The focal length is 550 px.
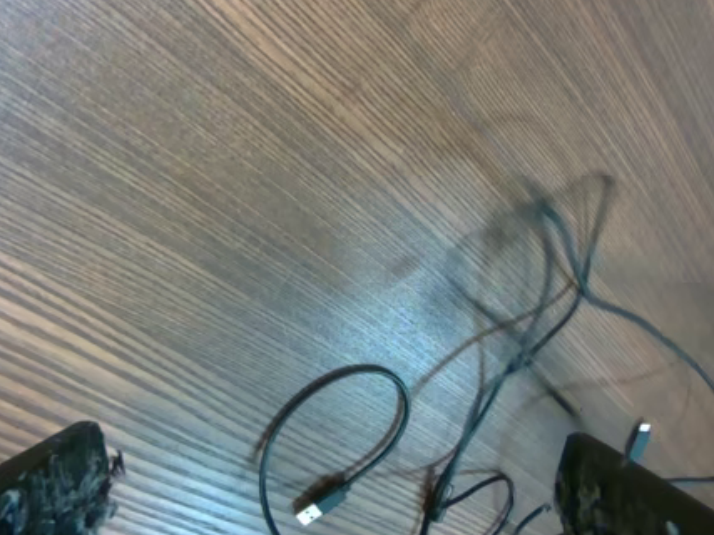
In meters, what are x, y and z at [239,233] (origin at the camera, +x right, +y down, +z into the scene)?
(-0.052, -0.015, 0.240)

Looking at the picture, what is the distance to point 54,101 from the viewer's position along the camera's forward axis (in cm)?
19.2

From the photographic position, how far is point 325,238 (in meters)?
0.260

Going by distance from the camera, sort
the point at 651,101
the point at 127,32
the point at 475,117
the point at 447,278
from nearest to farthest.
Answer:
the point at 127,32 → the point at 475,117 → the point at 447,278 → the point at 651,101

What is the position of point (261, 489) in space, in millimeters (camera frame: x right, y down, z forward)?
(-51, 119, 289)

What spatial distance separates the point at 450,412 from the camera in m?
0.340

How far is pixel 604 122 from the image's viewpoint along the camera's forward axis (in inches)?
12.39

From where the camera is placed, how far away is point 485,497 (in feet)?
1.270

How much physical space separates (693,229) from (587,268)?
0.326 ft

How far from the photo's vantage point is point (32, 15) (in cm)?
18.1

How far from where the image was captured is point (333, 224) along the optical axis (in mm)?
259

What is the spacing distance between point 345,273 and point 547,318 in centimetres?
15.3

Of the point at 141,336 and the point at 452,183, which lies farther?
the point at 452,183

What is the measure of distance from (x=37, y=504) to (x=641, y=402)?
1.494ft

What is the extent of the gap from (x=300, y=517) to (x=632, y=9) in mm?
336

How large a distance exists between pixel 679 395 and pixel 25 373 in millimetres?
473

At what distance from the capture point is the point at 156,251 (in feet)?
0.743

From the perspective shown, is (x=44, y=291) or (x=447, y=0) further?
(x=447, y=0)

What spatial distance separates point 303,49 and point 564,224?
0.625ft

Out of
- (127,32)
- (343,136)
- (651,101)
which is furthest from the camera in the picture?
(651,101)

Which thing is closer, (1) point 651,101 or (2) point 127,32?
(2) point 127,32

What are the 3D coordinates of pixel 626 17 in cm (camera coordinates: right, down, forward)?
(14.6, -13.6, 29.6)

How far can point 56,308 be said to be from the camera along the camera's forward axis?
0.216 meters
